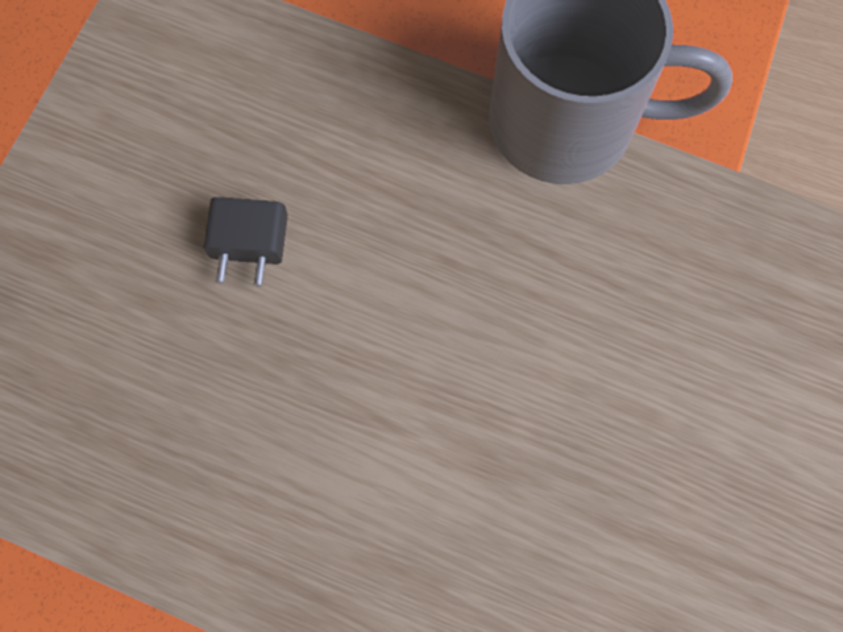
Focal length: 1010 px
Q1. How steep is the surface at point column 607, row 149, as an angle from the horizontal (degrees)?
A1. about 90°

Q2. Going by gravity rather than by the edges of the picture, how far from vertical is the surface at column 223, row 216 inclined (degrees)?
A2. about 90°

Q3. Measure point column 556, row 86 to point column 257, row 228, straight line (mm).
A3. about 177 mm

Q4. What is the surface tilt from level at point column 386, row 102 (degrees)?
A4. about 0°

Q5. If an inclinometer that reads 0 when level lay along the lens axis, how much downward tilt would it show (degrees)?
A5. about 74°

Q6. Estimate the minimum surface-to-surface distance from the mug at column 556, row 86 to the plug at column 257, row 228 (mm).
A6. about 115 mm

